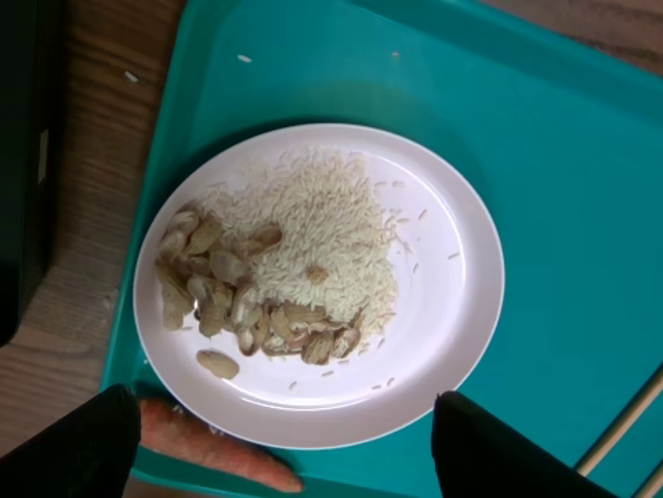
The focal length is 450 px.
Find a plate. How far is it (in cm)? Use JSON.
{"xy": [343, 408], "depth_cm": 27.2}
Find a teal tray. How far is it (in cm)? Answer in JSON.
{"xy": [584, 145], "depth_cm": 22.2}
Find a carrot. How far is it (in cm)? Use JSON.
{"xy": [180, 437], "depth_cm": 25.8}
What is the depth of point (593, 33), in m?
0.20
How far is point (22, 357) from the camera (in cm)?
25.6
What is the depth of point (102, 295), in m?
0.24
